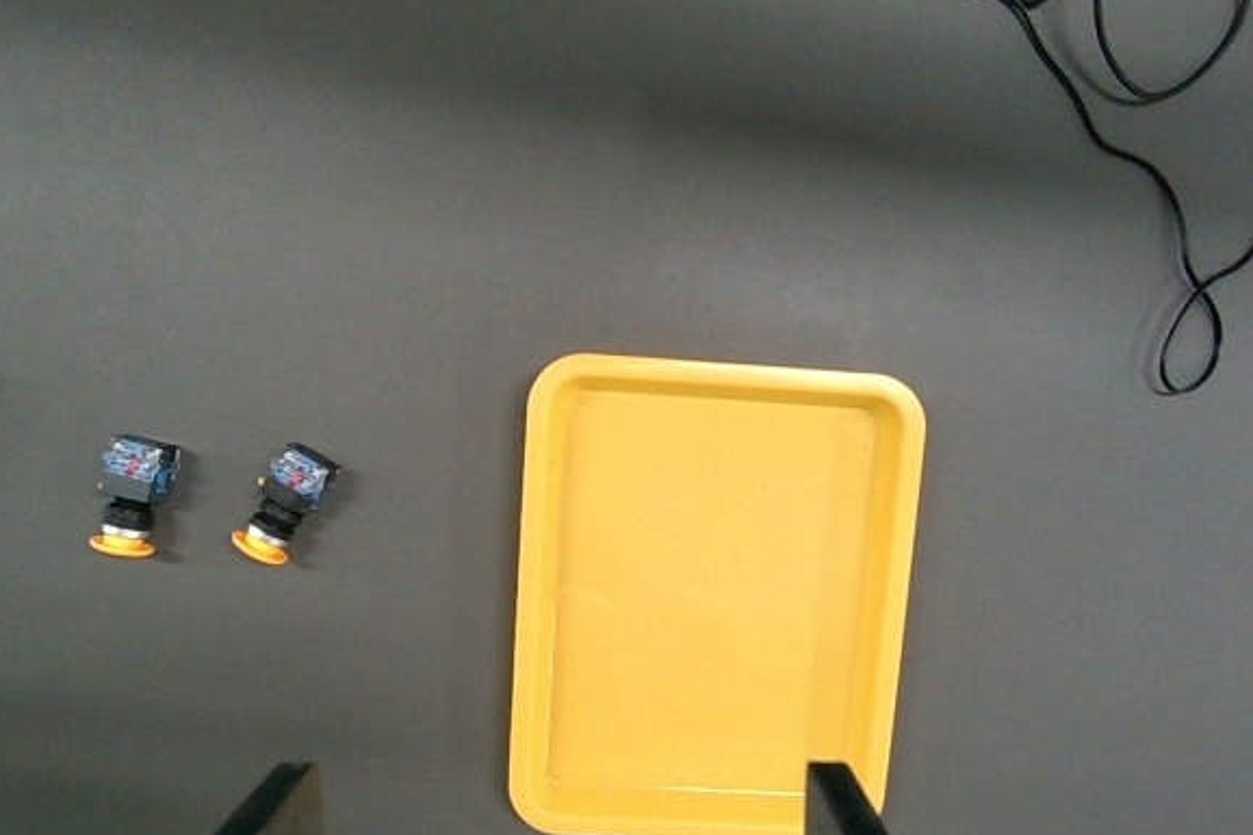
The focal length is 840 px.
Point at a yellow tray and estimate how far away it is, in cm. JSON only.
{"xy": [716, 604], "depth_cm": 59.6}
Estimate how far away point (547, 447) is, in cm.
55.6
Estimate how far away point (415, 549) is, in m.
0.590
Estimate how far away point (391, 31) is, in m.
0.548
